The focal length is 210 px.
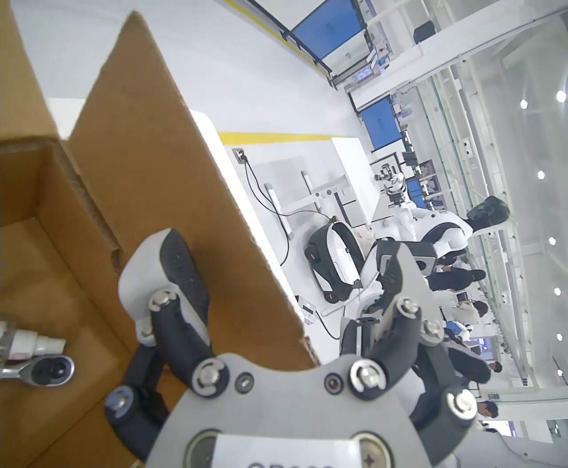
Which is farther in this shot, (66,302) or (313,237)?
(313,237)

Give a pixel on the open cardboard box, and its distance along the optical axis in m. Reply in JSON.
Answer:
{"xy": [146, 177], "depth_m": 0.118}

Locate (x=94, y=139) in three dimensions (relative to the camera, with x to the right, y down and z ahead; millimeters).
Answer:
(-121, -60, 125)

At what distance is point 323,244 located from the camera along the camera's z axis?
5.807ft

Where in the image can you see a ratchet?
(49, 371)

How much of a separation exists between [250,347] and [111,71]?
6.87 inches

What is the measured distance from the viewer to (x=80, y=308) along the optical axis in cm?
22.8

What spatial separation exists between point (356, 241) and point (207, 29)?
2.341 metres

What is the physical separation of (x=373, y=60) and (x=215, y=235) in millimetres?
6544

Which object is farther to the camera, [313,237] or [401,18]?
[401,18]

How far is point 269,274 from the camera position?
110mm

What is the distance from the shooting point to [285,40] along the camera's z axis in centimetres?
318.8

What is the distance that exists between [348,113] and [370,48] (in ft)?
4.545

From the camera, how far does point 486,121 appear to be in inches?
189.96

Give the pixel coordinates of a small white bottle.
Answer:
(26, 342)

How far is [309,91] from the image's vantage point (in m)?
3.474

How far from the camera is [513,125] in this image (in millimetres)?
4550

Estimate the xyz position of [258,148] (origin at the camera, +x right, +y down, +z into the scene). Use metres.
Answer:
(-0.260, -0.764, 1.874)

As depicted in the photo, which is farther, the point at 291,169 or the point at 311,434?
the point at 291,169

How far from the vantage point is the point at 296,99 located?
291.9 centimetres
